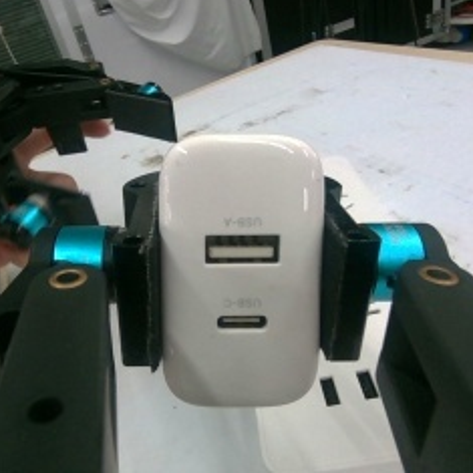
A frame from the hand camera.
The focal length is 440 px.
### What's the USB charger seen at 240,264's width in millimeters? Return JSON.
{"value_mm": 33}

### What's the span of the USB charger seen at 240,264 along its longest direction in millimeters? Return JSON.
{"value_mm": 57}

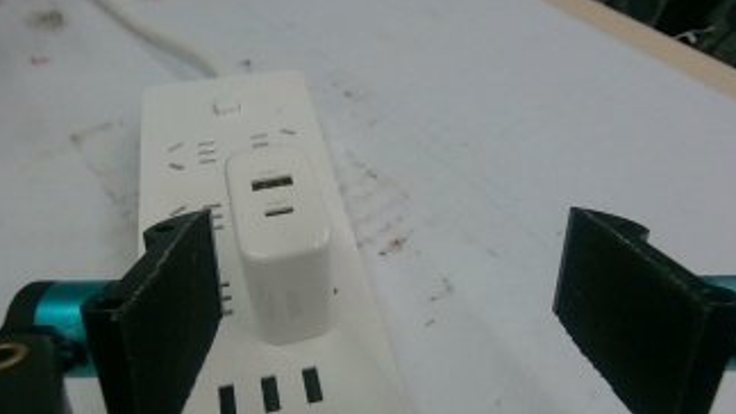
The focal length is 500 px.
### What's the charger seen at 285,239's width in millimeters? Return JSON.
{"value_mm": 25}

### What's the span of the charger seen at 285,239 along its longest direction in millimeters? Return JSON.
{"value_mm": 64}

